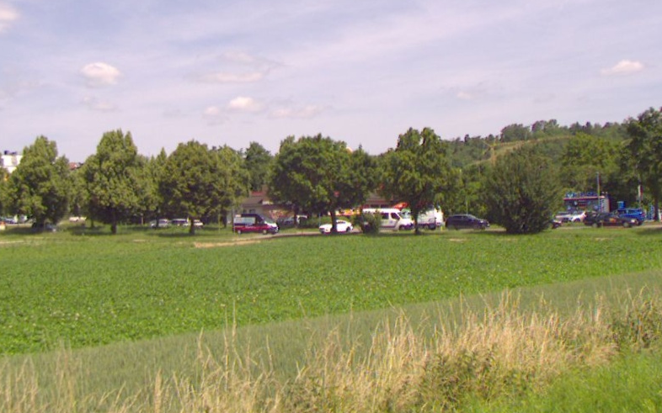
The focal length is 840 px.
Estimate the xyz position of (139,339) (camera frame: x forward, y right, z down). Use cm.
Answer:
(1865, -435, 289)

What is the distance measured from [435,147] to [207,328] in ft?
185

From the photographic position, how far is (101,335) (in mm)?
18867

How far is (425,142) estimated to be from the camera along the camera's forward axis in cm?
7361

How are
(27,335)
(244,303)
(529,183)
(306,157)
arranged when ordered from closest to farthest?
1. (27,335)
2. (244,303)
3. (529,183)
4. (306,157)

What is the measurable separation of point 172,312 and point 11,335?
4715 mm

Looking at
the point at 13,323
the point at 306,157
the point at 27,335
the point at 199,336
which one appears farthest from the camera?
the point at 306,157

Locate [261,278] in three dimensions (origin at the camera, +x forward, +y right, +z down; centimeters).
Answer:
(3430, -291, 285)

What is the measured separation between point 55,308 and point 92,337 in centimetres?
630

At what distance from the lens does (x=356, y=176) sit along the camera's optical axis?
2976 inches

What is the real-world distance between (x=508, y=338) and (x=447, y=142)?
194 feet

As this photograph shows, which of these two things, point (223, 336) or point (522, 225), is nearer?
point (223, 336)

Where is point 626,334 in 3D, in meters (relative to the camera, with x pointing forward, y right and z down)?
(9.55, 3.19, 1.34)

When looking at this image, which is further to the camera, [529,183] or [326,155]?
[326,155]

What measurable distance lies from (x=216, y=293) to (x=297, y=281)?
250 inches

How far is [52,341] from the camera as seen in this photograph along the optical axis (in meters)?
17.8

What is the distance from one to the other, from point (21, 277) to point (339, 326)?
2220 centimetres

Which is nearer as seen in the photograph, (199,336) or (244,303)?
(199,336)

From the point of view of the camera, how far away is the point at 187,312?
22.3 metres

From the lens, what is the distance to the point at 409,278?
32325 millimetres

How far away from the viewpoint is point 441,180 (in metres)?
73.3

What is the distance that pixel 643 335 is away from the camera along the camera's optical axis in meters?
9.36

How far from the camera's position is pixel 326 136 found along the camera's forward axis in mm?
80128
